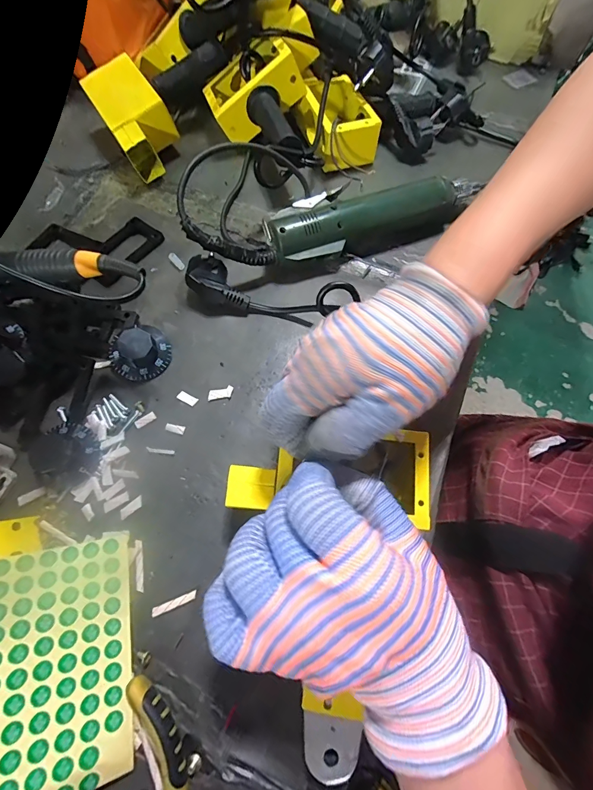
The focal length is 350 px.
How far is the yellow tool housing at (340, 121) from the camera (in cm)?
39.5
